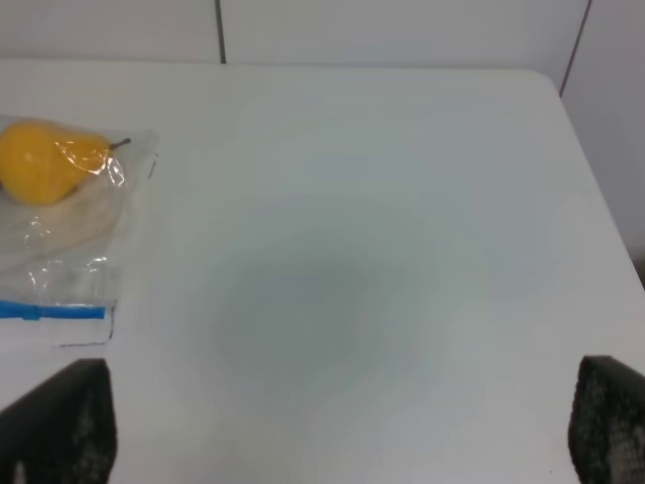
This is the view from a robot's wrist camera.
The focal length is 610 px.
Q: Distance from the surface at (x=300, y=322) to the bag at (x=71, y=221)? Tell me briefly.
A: Roughly 23 centimeters.
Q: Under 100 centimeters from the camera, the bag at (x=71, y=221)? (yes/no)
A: yes
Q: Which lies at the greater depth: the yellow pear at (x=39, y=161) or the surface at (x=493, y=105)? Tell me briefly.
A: The surface at (x=493, y=105) is the farther one.
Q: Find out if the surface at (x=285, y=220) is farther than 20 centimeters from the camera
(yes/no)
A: yes
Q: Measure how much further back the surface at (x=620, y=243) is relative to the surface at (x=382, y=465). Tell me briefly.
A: That's about 14 centimeters.
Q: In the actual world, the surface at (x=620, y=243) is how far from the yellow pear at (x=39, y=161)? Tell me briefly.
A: 49 centimeters or so.
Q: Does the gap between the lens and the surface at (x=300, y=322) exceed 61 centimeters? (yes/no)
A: no
